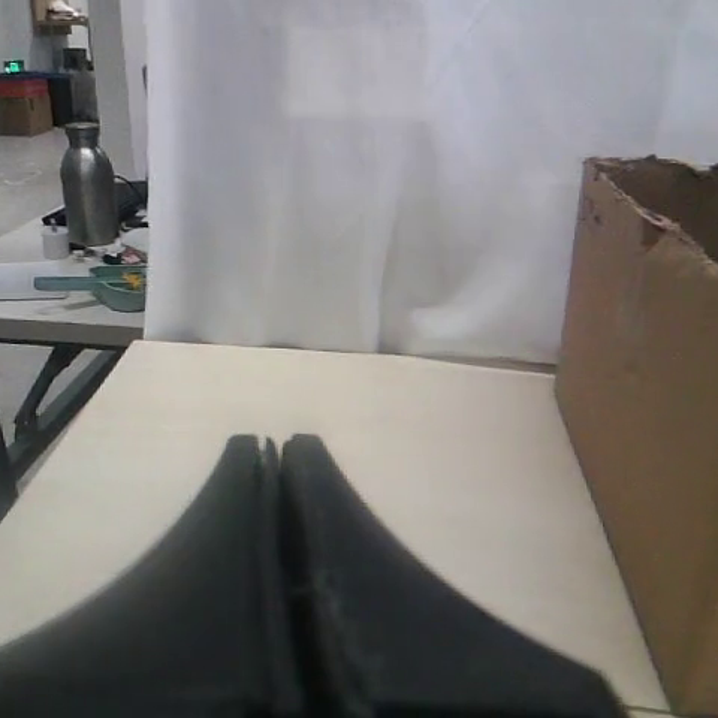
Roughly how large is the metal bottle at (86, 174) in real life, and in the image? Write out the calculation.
Real size ≈ 15.3 cm
Opposite edges: (81, 123), (95, 244)
Size in pixels = √((95 − 81)² + (244 − 123)²) = 122 px
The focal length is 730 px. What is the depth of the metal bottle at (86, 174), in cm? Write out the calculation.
Depth = focal length × real size ÷ size in pixels = 730 × 15.3 ÷ 122 = 91.5 cm
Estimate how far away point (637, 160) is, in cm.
59.0
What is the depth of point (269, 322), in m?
0.705
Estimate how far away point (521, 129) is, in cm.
62.6
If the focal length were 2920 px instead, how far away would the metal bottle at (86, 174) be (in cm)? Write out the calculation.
Depth = focal length × real size ÷ size in pixels = 2920 × 15.3 ÷ 122 = 366.2 cm
